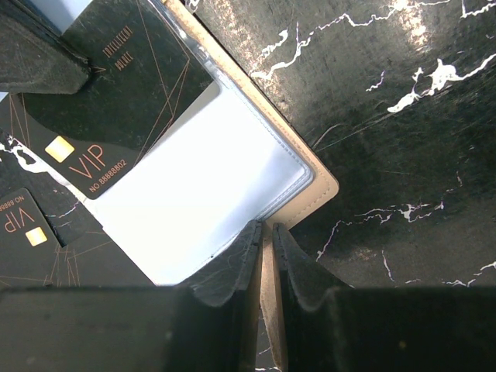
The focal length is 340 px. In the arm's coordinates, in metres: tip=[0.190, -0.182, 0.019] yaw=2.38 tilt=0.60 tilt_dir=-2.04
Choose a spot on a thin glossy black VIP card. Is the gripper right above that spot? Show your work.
Thin glossy black VIP card: pixel (5, 246)
Spot straight below the gripper: (267, 226)
Gap right in the image: about -0.153 m
Gap up in the image: about -0.027 m
Image right, in the arm's axes = (cos(yaw), sin(yaw)) = (cos(2.38), sin(2.38)) = (-0.724, 0.690)
Image up, in the arm's axes = (-sin(yaw), cos(yaw)) = (-0.690, -0.724)
Move = gap right * image right + gap up * image up = -0.153 * (-0.724, 0.690) + (-0.027) * (-0.690, -0.724) = (0.129, -0.086) m
Goal = tip + move = (0.190, -0.182) + (0.129, -0.086) = (0.319, -0.268) m
Length of the move = sqrt(0.129^2 + (-0.086)^2) = 0.155 m
Lined up (within 0.02 m)? 0.155 >= 0.02, so no
